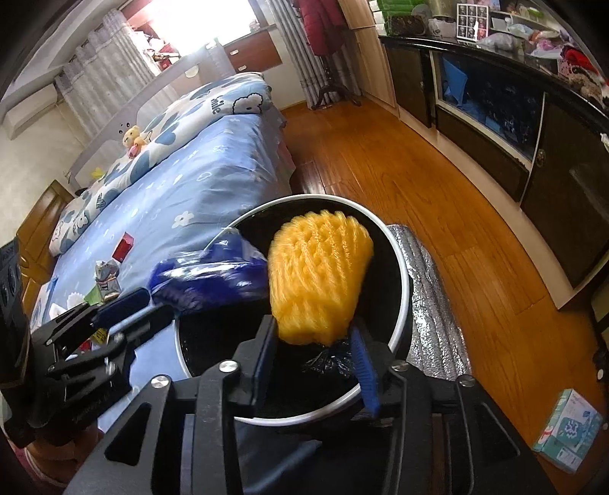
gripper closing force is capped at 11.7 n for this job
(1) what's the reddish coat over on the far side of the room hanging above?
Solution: the wooden floor
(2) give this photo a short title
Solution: gripper over a bin in a bedroom
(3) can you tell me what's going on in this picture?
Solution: a black gripper is holding a yellow foam net over a dark round bin with a pale rim, in a bedroom with a blue bed and a wooden floor.
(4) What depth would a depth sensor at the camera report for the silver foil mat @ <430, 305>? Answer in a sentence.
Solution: Looking through the camera, the silver foil mat @ <430, 305> is about 44.4 cm away.
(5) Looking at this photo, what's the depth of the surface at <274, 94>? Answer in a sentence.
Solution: As far as I can tell, the surface at <274, 94> is 177.6 cm from the camera.
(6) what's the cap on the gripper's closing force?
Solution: the closing force is capped at 11.7 n.
